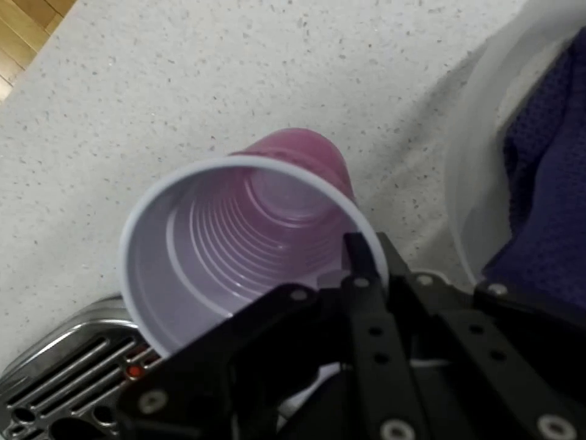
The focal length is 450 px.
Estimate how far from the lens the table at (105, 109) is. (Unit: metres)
Approx. 0.277 metres.

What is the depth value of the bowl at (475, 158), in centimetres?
Approx. 27.6 centimetres.

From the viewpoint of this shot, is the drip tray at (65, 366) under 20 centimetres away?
No.

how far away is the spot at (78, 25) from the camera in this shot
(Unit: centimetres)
Approx. 25.6 centimetres.

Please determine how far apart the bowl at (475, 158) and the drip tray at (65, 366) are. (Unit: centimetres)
Approx. 32.1 centimetres.

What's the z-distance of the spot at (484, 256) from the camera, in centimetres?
Approx. 29.8 centimetres.

